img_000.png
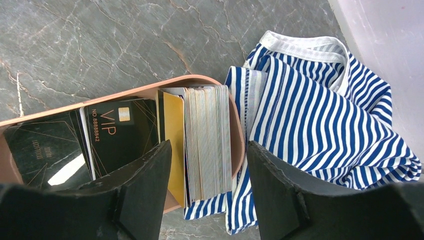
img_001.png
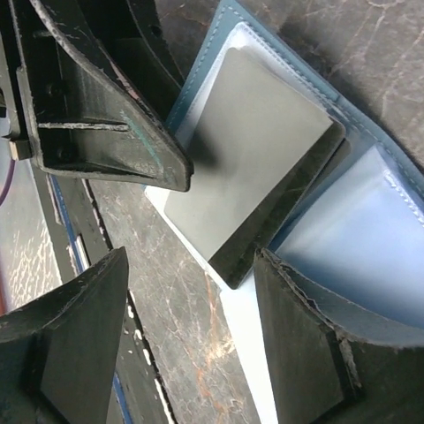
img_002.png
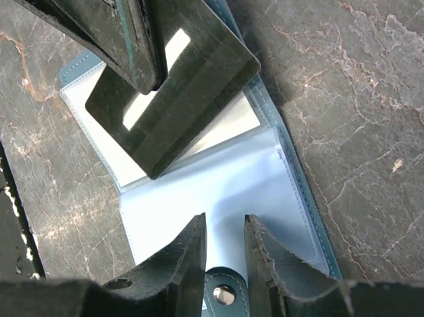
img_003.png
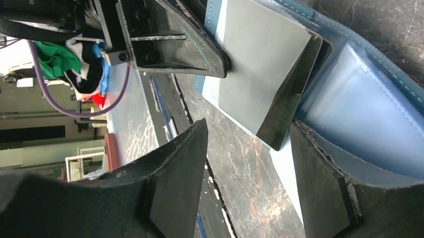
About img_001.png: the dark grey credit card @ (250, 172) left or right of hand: right
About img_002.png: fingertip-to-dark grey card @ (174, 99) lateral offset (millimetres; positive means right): -23
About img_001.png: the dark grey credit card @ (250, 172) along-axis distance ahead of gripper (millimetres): 23
